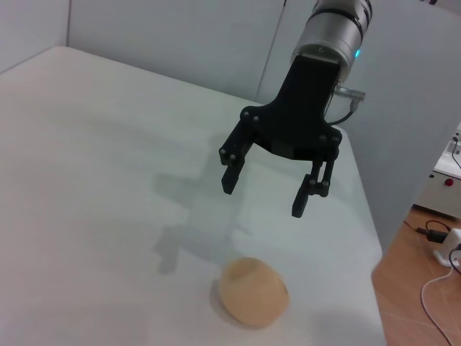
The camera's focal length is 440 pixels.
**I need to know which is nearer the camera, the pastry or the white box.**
the pastry

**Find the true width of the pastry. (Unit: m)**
roughly 0.063 meters

